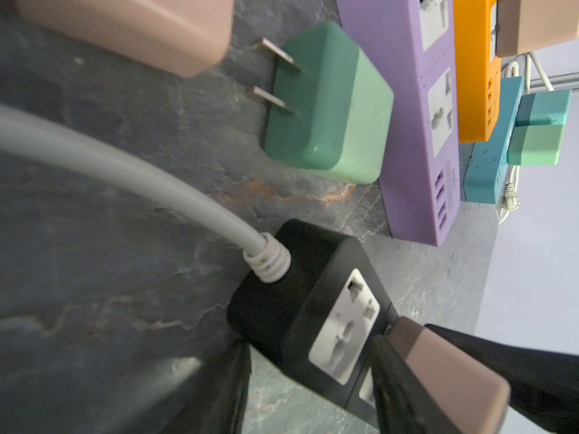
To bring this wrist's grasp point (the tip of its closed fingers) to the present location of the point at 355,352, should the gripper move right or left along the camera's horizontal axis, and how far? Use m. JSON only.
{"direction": "right", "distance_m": 0.022}

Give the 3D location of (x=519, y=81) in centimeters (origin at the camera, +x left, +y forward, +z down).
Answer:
(-29.0, 28.5, -15.9)

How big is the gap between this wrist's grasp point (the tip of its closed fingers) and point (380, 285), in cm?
4.2

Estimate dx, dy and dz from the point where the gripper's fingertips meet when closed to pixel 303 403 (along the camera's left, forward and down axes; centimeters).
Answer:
(-0.2, 3.9, 4.5)

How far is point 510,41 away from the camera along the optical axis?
0.17 meters

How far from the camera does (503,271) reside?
54.2 centimetres

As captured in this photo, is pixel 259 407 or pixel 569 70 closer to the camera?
pixel 259 407

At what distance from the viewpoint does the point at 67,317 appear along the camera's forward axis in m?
0.06

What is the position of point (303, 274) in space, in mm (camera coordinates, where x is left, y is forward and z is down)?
(-5, 83, 18)

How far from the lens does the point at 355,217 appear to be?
5.53 inches

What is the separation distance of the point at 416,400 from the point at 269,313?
0.152 feet

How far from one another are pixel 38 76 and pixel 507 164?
41.2 centimetres

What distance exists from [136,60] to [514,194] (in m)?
0.71

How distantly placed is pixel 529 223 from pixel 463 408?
2.189 ft

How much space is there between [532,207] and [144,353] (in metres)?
0.77

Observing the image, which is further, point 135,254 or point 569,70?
point 569,70

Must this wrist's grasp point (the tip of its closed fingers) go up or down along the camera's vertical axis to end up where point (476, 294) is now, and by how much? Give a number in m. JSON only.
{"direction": "down", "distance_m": 0.093}

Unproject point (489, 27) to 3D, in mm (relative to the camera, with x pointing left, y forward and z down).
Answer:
(-141, 160, -124)

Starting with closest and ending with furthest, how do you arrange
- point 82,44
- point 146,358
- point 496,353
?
1. point 82,44
2. point 146,358
3. point 496,353

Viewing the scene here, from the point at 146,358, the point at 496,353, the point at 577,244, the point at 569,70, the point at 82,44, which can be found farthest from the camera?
the point at 569,70

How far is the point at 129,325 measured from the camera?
0.07 metres

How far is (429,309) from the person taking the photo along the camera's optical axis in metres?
0.26

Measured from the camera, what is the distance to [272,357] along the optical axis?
0.249ft

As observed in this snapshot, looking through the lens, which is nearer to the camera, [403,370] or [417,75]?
[403,370]

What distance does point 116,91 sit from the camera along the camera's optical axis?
2.49 inches

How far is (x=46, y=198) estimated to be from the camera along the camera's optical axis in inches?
2.31

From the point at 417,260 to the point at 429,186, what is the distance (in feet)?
0.37
